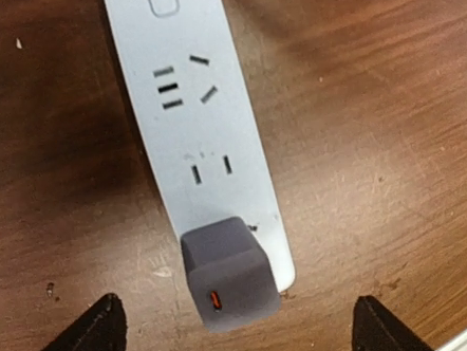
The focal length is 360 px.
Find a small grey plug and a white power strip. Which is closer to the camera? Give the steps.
Small grey plug: at (229, 275), depth ≈ 10.7 cm
White power strip: at (173, 39), depth ≈ 13.0 cm
Depths: 10.7 < 13.0
Answer: small grey plug
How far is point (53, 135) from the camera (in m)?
0.149
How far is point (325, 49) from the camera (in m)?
0.172
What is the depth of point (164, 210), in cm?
16.3
